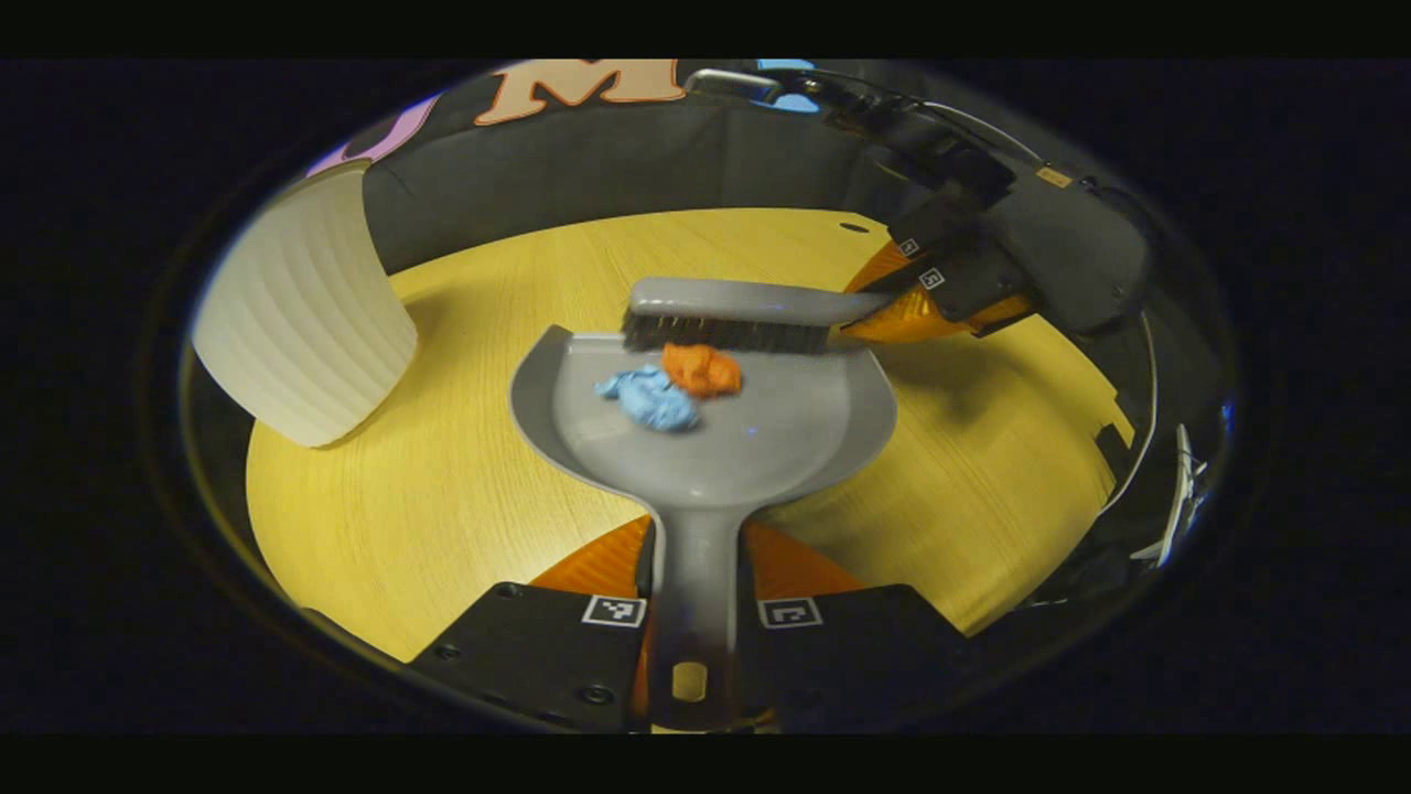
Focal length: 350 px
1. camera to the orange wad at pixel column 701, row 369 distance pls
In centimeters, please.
19.6 cm.
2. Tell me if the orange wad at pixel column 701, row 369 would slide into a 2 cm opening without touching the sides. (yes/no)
No.
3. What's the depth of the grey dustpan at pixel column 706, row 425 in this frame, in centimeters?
19.5 cm.
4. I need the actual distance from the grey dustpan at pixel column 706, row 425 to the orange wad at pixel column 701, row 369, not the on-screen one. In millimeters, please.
35 mm.
